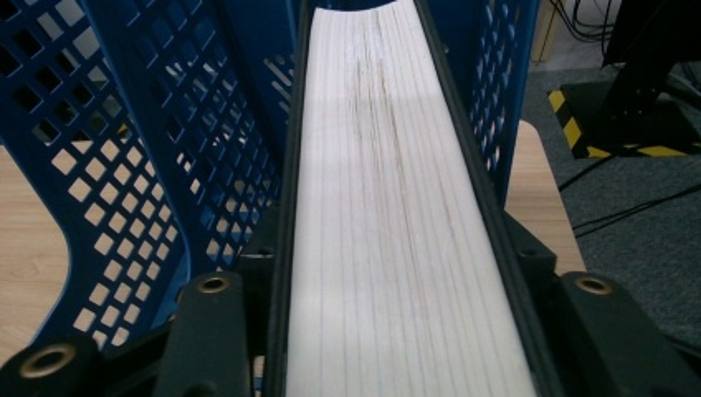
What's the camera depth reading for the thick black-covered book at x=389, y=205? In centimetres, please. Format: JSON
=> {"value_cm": 7.9}
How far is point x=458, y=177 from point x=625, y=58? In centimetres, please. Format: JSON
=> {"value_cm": 127.6}
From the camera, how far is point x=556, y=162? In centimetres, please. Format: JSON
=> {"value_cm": 109.4}
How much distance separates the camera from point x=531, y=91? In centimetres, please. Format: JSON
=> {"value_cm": 130.4}
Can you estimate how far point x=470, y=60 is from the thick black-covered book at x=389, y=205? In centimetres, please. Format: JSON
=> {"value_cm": 18.8}
